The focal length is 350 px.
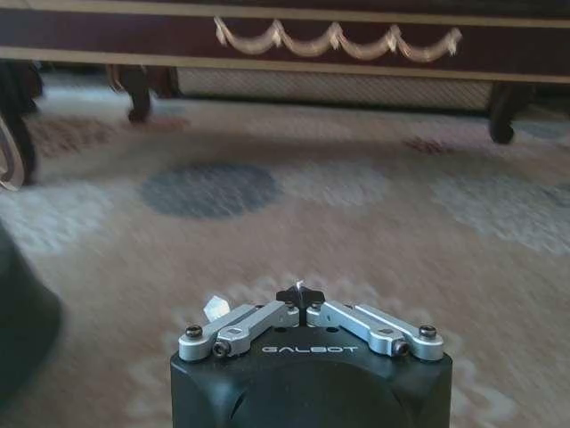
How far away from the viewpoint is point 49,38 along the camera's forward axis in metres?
0.683

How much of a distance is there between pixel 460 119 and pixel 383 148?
0.781m

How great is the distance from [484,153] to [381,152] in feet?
1.290

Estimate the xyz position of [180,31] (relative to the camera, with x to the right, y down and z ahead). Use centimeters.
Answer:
(-19.1, -35.1, 65.9)

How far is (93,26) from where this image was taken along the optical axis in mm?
666

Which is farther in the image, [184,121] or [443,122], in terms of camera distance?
[443,122]

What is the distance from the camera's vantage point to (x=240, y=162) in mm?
1086

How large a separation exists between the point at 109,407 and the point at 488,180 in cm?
107.8

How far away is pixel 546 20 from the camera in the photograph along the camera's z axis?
60.6 cm

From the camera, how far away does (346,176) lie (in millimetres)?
1014

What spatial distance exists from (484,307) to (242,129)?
1115 millimetres

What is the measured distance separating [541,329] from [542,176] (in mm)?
769

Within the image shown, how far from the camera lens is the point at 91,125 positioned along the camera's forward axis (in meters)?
1.398

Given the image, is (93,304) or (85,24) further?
(85,24)

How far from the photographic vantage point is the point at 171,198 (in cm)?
84.5

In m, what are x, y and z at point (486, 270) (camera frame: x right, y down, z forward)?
(0.376, 0.100, 0.630)

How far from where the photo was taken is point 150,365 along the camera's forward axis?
16.97 inches

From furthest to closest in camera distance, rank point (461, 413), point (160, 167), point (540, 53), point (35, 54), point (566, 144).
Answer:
point (566, 144) → point (160, 167) → point (35, 54) → point (540, 53) → point (461, 413)

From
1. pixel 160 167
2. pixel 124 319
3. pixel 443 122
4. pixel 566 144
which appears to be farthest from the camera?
pixel 443 122

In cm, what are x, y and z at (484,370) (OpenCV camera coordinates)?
(26.1, 19.8, 44.1)

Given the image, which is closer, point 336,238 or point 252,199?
point 336,238

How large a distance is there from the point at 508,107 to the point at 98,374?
1536 millimetres

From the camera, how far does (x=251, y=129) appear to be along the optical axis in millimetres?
1427
